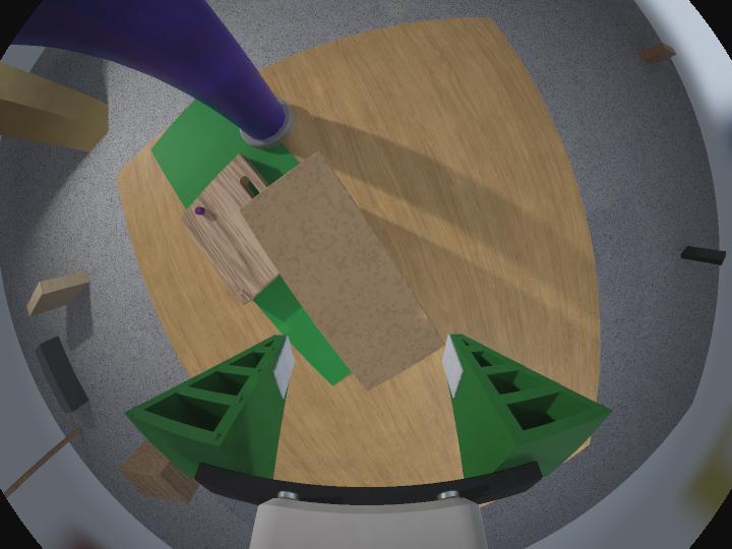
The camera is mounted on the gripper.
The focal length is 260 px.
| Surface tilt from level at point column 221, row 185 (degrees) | 0 deg |
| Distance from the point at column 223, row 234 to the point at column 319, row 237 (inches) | 11.4 in |
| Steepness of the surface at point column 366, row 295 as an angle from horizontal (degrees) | 0 deg |
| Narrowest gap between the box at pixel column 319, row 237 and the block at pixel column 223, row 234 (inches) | 0.5 in |
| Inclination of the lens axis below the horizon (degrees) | 81 deg |
